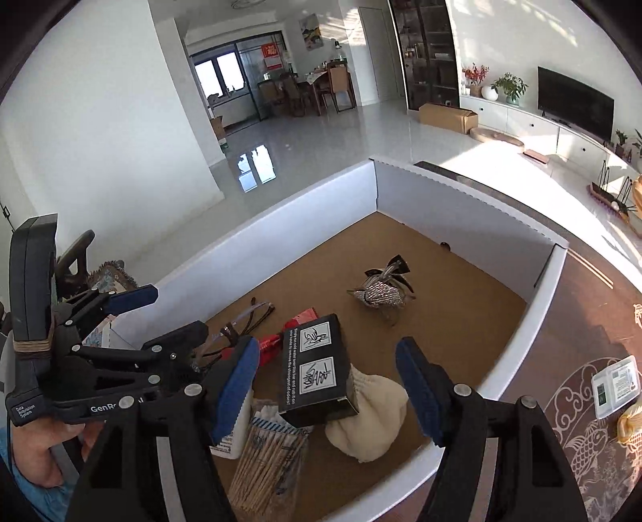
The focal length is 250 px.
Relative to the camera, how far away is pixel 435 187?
26.2cm

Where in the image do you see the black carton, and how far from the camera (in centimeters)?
[316, 369], 19.3 centimeters

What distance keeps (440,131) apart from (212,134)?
2594 mm

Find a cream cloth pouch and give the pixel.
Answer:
(372,409)

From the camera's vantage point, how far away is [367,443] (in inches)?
6.11

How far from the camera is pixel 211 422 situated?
0.200ft

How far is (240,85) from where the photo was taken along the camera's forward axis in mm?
3626

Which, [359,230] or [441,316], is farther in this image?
[359,230]

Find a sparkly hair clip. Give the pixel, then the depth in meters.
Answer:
[381,295], 0.242 meters

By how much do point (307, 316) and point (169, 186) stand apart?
1779mm

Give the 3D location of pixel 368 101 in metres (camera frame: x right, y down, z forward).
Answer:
(0.730, -2.959, 3.387)

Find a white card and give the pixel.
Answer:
(616, 385)

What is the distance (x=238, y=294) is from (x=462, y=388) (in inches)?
12.17

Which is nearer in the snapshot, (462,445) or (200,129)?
(462,445)

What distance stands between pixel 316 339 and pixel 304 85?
427.3cm

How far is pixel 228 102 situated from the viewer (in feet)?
12.25

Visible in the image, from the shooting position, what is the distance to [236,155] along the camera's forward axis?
2746 mm

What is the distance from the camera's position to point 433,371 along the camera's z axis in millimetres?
81

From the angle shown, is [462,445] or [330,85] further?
[330,85]

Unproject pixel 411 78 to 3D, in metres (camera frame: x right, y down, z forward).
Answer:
(1.072, -2.468, 2.207)

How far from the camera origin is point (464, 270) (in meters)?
0.27
